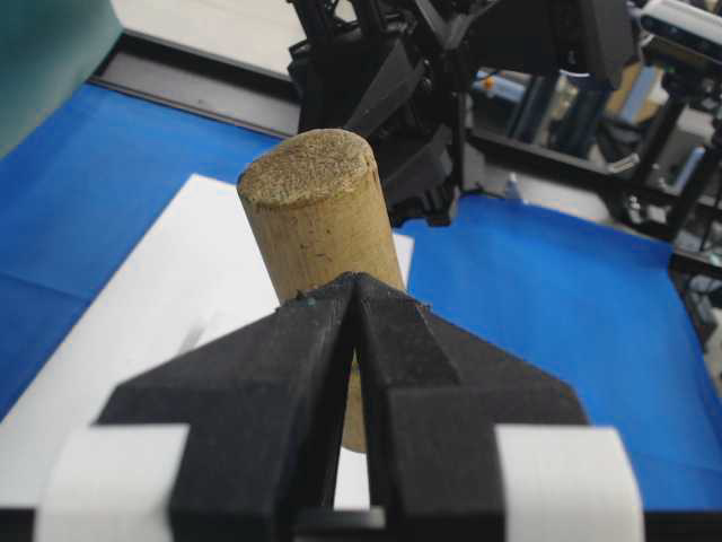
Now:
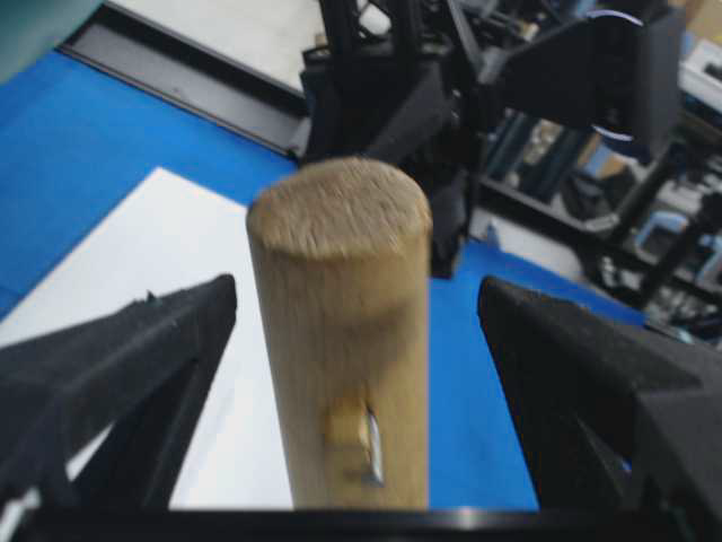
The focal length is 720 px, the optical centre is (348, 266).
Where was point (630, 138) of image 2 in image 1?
[587, 75]
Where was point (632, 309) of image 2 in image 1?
[659, 242]
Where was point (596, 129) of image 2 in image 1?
[561, 72]
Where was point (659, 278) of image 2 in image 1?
[685, 207]
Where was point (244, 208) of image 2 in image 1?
hidden
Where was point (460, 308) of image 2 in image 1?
[489, 262]
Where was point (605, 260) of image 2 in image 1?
[630, 199]
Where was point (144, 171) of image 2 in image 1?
[182, 179]
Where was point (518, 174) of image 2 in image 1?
[548, 131]
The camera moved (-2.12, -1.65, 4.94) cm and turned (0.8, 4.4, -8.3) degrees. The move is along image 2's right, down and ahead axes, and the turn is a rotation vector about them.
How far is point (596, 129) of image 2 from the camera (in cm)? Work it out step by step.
Same point in image 1: (561, 72)
Lens distortion: small
With the camera's turn undone = (561, 72) rotated by (-0.8, -4.4, 8.3) degrees = (526, 115)
Disparity in x = 526 − 596 = -70 px
Pixels from centre = 526 − 348 = 178 px
Depth = (focal length × move right − pixels from centre × move ahead) ÷ disparity = (720 × (-2.12) − 178 × 4.94) ÷ (-70) = (-1526.4 − 879.32) ÷ (-70) = -2405.72 ÷ (-70) = 34.4 cm
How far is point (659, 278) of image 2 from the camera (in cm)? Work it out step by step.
Same point in image 1: (685, 207)
Lens distortion: small
With the camera's turn undone = (685, 207) rotated by (-0.8, -4.4, 8.3) degrees = (624, 263)
Disparity in x = 624 − 659 = -35 px
Pixels from centre = 624 − 348 = 276 px
Depth = (focal length × move right − pixels from centre × move ahead) ÷ disparity = (720 × (-2.12) − 276 × 4.94) ÷ (-35) = (-1526.4 − 1363.44) ÷ (-35) = -2889.84 ÷ (-35) = 82.6 cm
